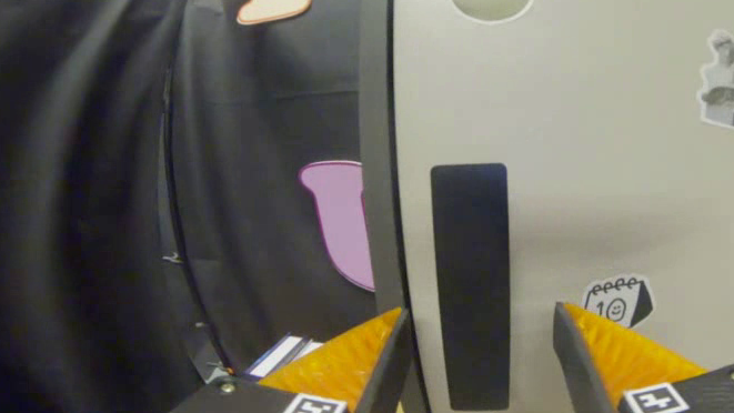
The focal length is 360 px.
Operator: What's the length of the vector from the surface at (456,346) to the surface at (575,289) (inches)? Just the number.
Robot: 2.6
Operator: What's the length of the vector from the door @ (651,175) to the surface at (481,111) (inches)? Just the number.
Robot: 3.5
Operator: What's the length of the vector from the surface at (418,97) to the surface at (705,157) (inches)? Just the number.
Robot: 5.8
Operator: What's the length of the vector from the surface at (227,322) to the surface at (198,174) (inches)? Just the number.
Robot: 15.1
